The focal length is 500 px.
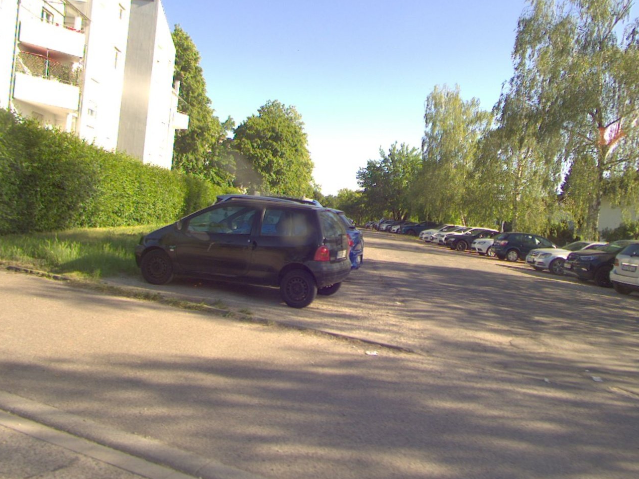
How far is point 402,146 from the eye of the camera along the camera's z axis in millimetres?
73092

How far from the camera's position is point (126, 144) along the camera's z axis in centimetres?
3995

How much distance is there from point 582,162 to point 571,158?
2.12 feet

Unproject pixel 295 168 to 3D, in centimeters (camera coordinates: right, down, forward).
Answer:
(-337, -987, 7242)

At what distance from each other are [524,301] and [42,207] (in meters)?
11.3

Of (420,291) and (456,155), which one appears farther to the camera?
(456,155)

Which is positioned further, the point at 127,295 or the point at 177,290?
the point at 177,290

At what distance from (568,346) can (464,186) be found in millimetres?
34836

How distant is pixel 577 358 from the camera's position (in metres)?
5.83

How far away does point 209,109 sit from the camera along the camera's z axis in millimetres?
63742

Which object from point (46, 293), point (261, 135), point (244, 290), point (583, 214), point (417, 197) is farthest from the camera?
point (261, 135)

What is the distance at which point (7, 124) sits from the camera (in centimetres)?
1169

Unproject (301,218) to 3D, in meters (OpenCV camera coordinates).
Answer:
(-0.25, -0.31, 7.41)

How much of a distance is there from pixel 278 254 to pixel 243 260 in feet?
1.88

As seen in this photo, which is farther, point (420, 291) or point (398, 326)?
point (420, 291)

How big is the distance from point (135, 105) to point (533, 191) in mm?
30434

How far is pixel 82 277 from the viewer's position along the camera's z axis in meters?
7.69

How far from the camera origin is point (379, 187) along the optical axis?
7278 centimetres

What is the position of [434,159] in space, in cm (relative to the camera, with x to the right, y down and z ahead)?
(1037, -695, 4394)

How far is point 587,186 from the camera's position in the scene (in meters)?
23.3

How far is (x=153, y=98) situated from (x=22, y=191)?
1250 inches

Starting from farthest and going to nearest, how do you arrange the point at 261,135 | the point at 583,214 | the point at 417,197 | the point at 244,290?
the point at 261,135
the point at 417,197
the point at 583,214
the point at 244,290

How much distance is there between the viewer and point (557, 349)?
20.2ft
